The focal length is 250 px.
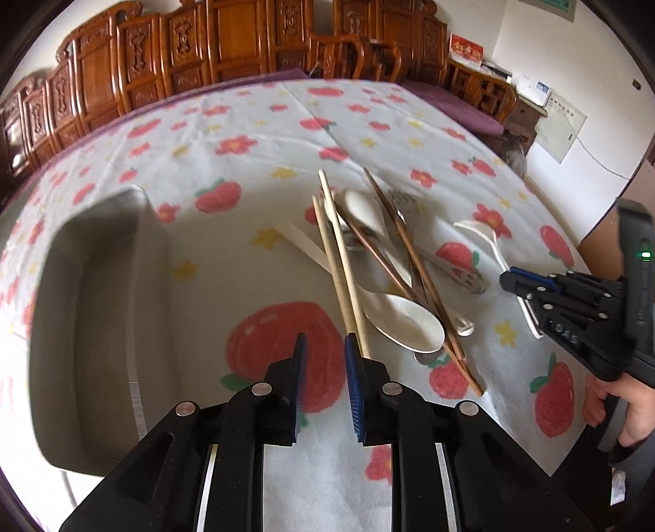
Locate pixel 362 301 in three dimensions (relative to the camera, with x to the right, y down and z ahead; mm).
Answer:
(24, 16, 172)

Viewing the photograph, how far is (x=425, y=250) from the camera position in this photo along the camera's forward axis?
8.22 inches

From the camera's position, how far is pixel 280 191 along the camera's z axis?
232 millimetres

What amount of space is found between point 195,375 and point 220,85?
3.716 feet

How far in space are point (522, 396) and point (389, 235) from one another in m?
0.18

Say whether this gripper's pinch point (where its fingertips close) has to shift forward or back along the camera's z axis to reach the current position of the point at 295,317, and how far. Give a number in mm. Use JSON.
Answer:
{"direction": "forward", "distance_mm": 37}

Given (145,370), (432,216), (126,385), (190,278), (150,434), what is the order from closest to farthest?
(150,434) → (145,370) → (126,385) → (190,278) → (432,216)

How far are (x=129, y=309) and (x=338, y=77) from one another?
924mm

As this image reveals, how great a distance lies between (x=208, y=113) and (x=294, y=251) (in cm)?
36.4

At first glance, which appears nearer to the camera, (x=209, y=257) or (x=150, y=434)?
(x=150, y=434)

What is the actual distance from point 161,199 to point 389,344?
26.2 cm

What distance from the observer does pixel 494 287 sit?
0.642ft

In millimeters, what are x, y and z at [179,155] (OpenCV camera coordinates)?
(-197, -164, 266)

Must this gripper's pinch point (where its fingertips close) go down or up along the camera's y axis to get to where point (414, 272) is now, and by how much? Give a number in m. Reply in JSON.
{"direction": "up", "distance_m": 0.040}

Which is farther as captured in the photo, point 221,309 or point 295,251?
point 295,251

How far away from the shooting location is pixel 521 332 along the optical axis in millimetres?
173

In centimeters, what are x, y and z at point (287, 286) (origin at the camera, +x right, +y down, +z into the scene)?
(-2.9, 0.6, 17.9)

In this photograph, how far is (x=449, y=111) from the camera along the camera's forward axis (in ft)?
2.30

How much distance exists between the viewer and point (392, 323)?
16.2 centimetres

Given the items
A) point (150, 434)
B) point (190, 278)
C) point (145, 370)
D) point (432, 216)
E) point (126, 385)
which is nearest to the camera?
point (150, 434)

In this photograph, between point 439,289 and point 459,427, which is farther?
point 439,289

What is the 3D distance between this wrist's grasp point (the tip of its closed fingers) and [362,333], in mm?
36

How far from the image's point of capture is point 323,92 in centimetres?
41.6

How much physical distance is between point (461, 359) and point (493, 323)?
0.06 m

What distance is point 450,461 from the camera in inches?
1.99

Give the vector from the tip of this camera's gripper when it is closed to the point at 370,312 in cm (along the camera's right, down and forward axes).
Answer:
(2.9, -1.1, 3.8)

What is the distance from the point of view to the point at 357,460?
0.12 metres
